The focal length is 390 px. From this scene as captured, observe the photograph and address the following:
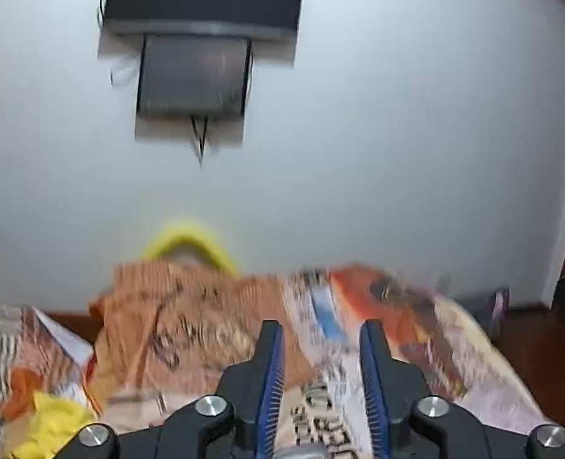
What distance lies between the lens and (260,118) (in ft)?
4.80

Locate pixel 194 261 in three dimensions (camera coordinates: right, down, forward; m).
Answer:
(-0.353, 0.127, 1.535)

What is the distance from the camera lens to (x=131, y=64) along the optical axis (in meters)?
1.31

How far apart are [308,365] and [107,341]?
0.38 m

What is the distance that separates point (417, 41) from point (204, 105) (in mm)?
939

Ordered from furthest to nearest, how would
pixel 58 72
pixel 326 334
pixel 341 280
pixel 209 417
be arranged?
pixel 58 72
pixel 341 280
pixel 326 334
pixel 209 417

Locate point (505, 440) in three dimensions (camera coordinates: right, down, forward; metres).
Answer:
(0.049, 0.048, 0.068)

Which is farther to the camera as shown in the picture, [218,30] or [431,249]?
[431,249]

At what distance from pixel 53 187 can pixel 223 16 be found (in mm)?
924

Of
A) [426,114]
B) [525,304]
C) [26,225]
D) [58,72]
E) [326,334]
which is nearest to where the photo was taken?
[326,334]

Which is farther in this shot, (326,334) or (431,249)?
(431,249)

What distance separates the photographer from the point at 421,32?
57.67 inches

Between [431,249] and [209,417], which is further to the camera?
[431,249]

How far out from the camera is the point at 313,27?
4.560ft

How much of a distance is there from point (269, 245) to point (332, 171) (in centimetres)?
39.8

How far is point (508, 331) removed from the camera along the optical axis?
1856 mm

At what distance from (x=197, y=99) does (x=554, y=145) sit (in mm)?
1864

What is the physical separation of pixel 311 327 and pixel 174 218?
86.3 cm

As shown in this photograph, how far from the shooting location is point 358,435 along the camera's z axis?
17.93 inches

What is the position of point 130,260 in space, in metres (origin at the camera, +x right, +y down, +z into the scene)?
(-0.625, 0.123, 1.513)

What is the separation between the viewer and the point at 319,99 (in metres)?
1.48

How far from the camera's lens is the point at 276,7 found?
4.215 feet

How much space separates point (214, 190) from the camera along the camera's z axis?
150.8 centimetres
